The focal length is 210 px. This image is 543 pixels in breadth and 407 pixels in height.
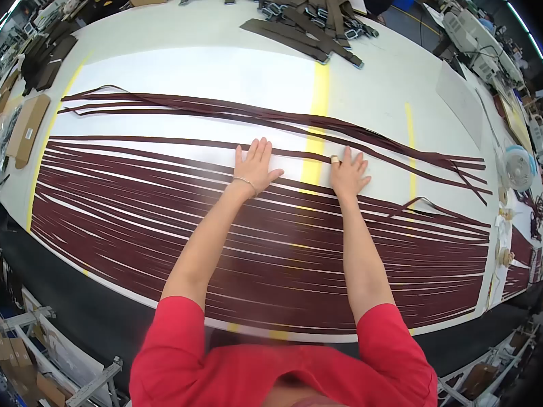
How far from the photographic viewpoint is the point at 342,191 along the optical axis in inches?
17.23

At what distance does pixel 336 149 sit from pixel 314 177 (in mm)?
95

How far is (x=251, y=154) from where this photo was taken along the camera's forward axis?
46.7 centimetres

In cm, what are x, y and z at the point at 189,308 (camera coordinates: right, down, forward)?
(-11.2, 14.6, 24.7)

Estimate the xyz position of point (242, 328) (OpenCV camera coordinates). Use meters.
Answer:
(-0.067, 0.308, 0.443)

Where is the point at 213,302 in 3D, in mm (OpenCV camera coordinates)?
(-137, 242, 452)

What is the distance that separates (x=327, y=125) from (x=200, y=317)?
0.504m

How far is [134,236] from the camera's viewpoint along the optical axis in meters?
0.426

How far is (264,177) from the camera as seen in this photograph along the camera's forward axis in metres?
0.458

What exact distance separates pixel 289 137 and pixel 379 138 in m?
0.258

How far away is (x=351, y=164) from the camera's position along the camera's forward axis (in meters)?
0.469

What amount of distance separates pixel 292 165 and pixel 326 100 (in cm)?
22.0

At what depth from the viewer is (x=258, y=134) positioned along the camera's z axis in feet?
1.593

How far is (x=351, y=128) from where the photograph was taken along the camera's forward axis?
506 millimetres

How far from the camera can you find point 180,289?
277 mm

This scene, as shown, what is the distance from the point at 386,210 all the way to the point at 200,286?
1.522ft

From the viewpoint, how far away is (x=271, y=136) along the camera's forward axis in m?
0.485
